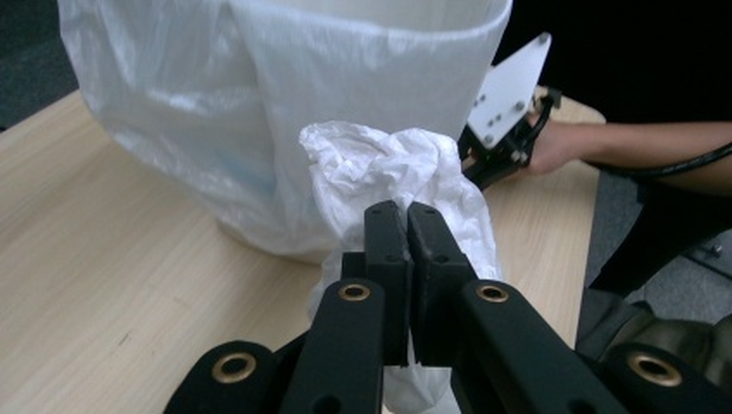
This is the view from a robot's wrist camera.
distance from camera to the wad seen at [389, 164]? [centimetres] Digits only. 12.7
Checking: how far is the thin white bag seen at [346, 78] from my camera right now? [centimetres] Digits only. 16.0
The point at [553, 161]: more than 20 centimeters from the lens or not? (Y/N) Y
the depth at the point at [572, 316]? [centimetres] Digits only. 36.6
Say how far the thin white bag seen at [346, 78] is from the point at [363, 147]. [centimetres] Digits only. 4.1
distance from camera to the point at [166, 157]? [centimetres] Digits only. 20.6
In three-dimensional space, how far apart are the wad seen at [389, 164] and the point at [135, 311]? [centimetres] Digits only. 28.4
